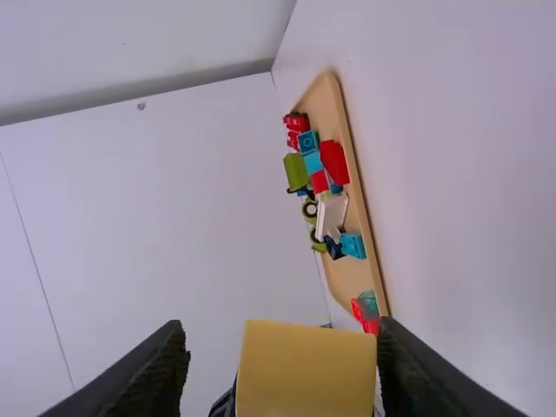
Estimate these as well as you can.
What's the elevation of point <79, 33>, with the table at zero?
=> approximately 32.9 cm
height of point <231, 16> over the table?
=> approximately 9.2 cm
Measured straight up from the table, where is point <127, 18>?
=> approximately 25.1 cm
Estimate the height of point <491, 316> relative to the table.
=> approximately 0.0 cm
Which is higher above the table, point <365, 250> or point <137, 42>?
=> point <137, 42>
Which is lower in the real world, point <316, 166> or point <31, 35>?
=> point <316, 166>
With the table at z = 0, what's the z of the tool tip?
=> approximately 16.8 cm
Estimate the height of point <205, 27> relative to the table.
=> approximately 13.7 cm
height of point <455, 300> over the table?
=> approximately 0.0 cm
